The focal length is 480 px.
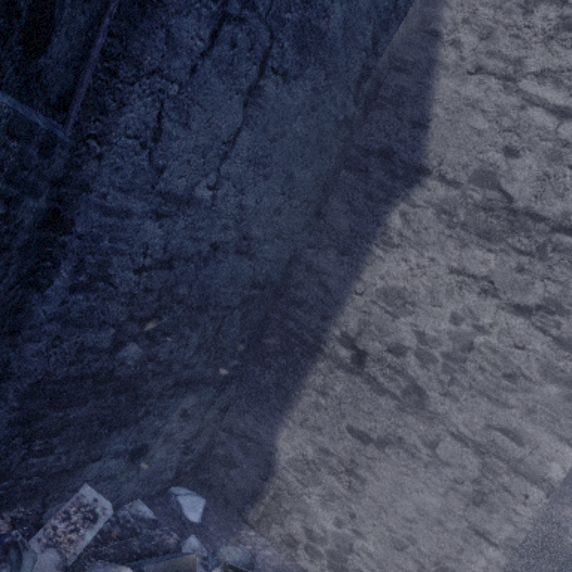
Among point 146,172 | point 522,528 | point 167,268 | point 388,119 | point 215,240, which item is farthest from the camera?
point 388,119

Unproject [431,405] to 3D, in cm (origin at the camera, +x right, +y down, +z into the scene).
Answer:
(110, 93, 354)

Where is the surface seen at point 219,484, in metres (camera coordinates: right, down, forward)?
(-0.61, 1.82, 4.09)

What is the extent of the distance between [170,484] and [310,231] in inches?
95.7

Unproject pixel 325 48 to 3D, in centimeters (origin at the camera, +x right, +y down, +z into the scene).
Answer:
(23, -140, 316)

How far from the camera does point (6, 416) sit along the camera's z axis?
2.12m

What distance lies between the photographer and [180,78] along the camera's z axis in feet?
7.44

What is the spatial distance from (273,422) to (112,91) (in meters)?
2.84

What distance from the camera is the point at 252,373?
412cm

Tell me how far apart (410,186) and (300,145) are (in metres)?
1.00

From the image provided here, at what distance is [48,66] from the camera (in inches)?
59.1

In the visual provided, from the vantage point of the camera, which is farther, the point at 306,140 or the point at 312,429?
the point at 312,429

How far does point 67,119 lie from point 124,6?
45cm

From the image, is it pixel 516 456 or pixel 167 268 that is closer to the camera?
pixel 167 268

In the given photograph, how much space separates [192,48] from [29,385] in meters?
1.69

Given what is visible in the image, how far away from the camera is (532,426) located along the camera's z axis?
327 cm

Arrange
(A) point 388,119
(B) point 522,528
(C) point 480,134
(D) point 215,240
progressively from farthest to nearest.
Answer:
(A) point 388,119 > (C) point 480,134 > (B) point 522,528 > (D) point 215,240

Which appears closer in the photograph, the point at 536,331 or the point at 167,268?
the point at 167,268

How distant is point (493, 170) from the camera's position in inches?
143

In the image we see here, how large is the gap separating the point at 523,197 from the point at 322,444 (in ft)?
7.78

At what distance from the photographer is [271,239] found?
3.56 m

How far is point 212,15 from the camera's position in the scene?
2288mm

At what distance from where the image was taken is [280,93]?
116 inches
